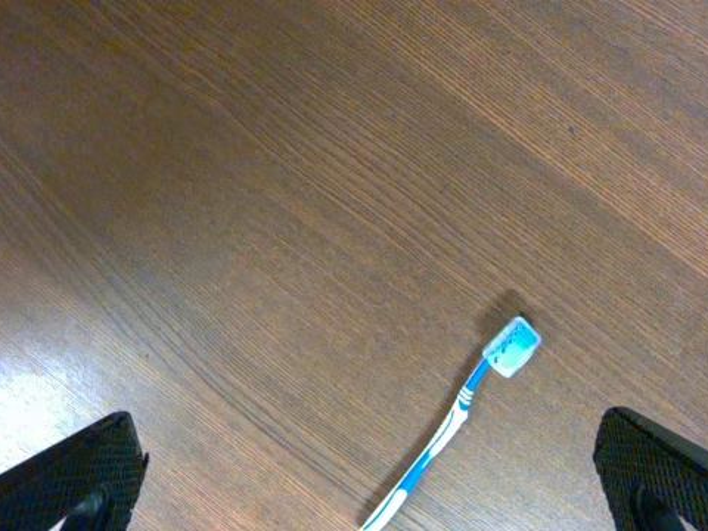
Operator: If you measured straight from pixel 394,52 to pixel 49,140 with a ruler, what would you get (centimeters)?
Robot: roughly 26.2cm
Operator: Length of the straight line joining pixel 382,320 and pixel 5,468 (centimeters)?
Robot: roughly 30.6cm
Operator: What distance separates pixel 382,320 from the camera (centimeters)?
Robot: roughly 33.2cm
